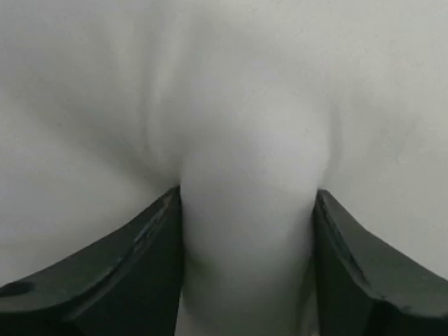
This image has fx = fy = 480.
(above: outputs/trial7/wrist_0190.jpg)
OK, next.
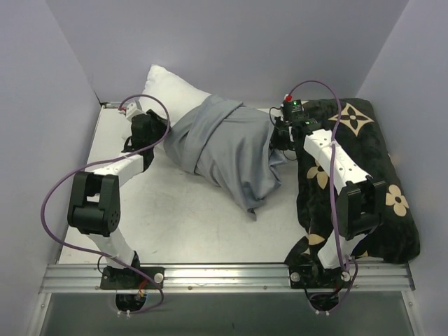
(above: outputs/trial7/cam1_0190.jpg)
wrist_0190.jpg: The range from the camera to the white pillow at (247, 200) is 14 centimetres.
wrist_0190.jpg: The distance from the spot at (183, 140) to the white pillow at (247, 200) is 3 centimetres.
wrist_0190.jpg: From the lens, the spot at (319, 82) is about 15 centimetres away.
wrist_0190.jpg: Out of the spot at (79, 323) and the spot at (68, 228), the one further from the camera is the spot at (68, 228).
